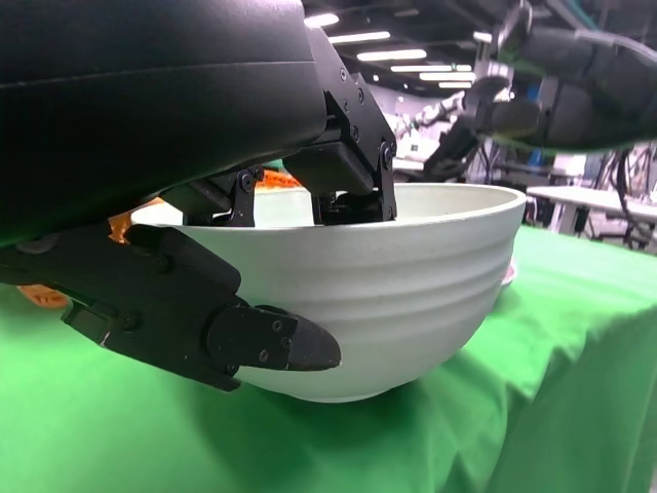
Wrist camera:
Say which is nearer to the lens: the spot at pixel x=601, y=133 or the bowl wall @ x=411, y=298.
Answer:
the bowl wall @ x=411, y=298
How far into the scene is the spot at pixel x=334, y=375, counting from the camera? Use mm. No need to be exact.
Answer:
166 mm
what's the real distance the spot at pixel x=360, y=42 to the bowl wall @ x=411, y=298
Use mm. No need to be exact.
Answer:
6108 mm
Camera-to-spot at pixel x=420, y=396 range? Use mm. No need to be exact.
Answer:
239 mm
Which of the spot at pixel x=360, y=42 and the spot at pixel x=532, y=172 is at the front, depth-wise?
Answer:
the spot at pixel x=532, y=172
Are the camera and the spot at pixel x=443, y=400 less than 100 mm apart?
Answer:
no
